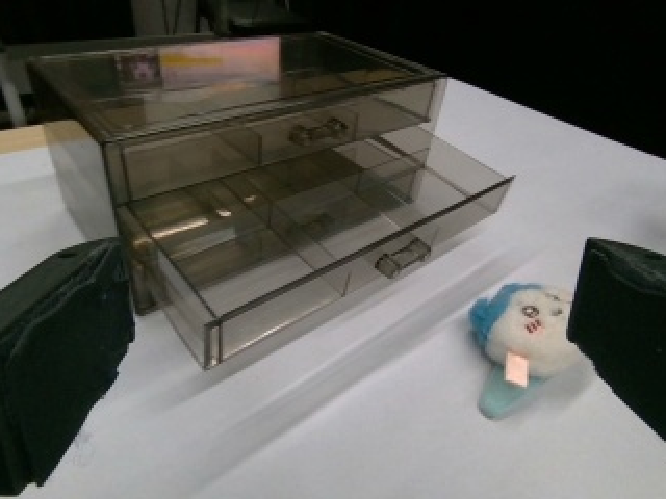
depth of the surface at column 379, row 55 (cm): 34.1
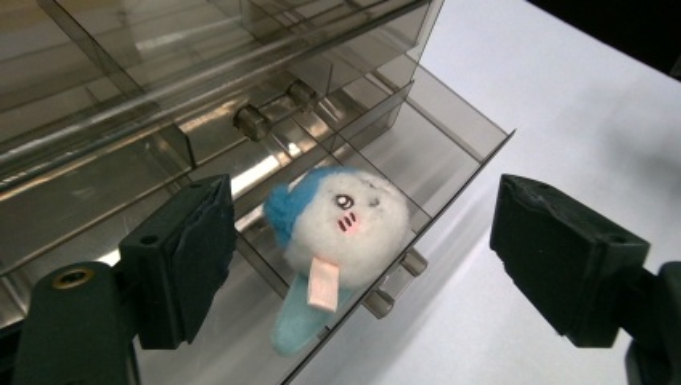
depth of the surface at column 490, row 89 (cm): 31.7
